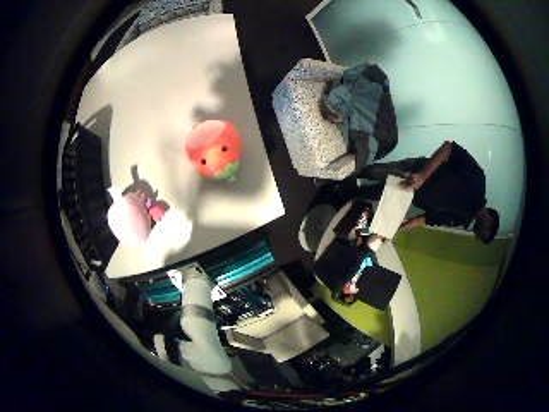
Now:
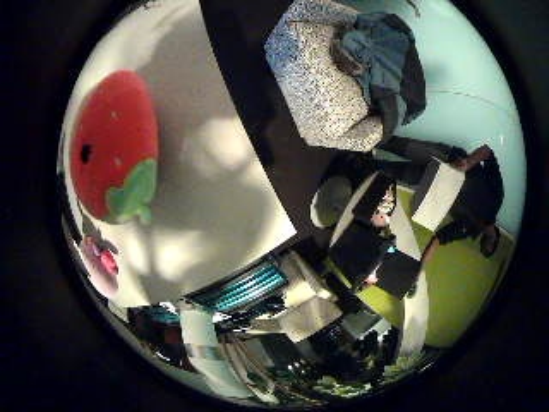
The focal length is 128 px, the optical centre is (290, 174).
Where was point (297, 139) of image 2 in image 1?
[292, 170]
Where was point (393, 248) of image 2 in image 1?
[372, 262]
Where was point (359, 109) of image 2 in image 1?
[339, 148]
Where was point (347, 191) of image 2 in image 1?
[334, 219]
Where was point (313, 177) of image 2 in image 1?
[302, 204]
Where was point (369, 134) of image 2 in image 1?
[346, 167]
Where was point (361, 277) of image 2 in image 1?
[341, 284]
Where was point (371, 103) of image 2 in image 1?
[349, 143]
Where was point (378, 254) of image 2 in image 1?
[355, 264]
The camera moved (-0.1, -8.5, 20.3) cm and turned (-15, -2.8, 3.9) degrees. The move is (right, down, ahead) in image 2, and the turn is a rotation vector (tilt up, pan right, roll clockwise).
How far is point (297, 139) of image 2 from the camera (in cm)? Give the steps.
In image 1: (292, 170)
Lens distortion: small
Corrected for the turn = (292, 170) rotated by (15, 2.8, -3.9) degrees = (297, 135)
Parallax in y = 135 - 139 = -4 px, too small to triangulate
Depth by eye ≈ 101.1 cm
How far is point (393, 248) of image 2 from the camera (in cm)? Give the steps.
In image 1: (372, 262)
Lens distortion: too large to triangulate
Depth by eye ≈ 59.9 cm
